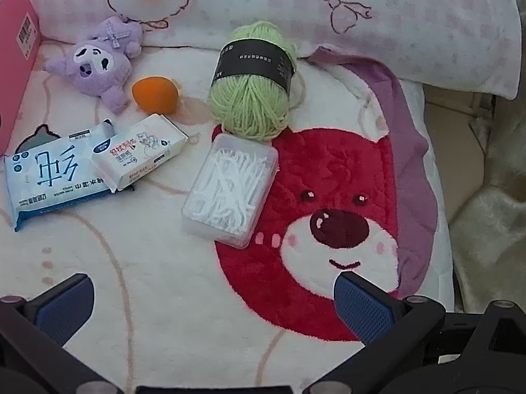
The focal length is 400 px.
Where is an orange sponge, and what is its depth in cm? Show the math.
Position in the image: (154, 94)
Endpoints: (131, 94), (180, 97)
Size in pixels = √((180 - 131)² + (97 - 94)²) = 49 px
Real size ≈ 4.8 cm
Depth = focal length · real size / size in pixels = 400 · 4.8 / 49 = 39.2 cm
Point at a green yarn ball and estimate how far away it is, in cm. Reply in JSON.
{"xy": [254, 86], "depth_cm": 31.5}
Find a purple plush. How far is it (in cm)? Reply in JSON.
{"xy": [100, 62], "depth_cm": 37.4}
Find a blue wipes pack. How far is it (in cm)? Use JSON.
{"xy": [55, 182], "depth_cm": 32.7}
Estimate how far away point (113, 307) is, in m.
0.296
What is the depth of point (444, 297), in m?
0.297
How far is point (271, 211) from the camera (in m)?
0.322
